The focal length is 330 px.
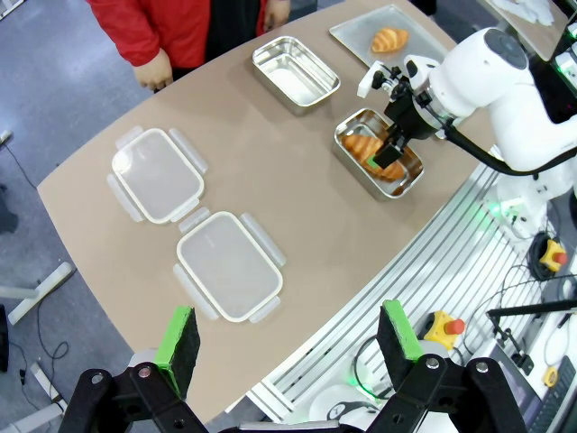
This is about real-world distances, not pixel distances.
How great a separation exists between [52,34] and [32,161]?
1039mm

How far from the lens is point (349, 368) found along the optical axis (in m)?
0.695

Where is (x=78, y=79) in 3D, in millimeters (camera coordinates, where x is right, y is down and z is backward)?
(-1250, -845, -1540)

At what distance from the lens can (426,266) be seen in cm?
79.1

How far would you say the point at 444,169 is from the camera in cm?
70.9

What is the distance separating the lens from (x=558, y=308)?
497 millimetres

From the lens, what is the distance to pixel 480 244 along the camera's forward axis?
2.746ft

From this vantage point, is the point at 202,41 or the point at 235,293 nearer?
the point at 235,293

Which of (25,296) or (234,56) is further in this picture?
(25,296)

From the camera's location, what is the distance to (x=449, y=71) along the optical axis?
0.372 metres

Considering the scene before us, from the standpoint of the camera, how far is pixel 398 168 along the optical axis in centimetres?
66.1

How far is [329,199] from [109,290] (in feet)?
1.511

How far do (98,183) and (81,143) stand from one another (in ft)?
3.861

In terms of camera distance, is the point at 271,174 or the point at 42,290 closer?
the point at 271,174

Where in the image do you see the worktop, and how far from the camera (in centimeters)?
[297,189], 63.8 centimeters

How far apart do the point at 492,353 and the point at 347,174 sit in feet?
1.979

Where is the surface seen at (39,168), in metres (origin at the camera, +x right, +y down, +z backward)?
(-1.341, -0.286, -1.383)

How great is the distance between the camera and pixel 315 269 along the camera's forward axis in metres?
0.604
